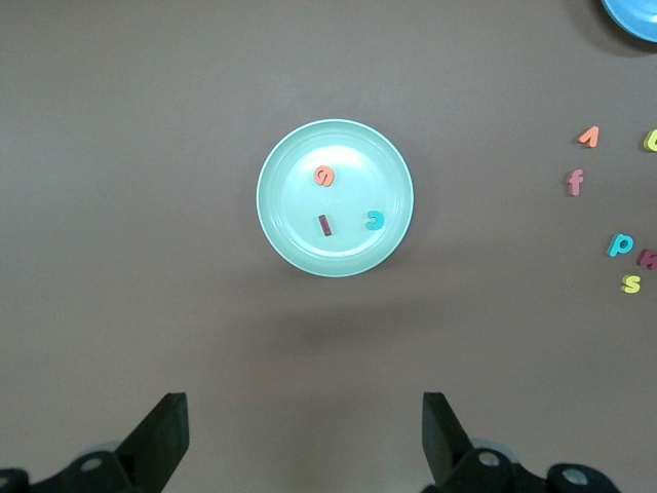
left or right from the fingertips to the green plate at <336, 230>: right
Wrist image vertical direction from the gripper's centerline for the green plate at <336, 230>: up
the green plate at <336, 230> approach depth from fingertips: 36.8cm
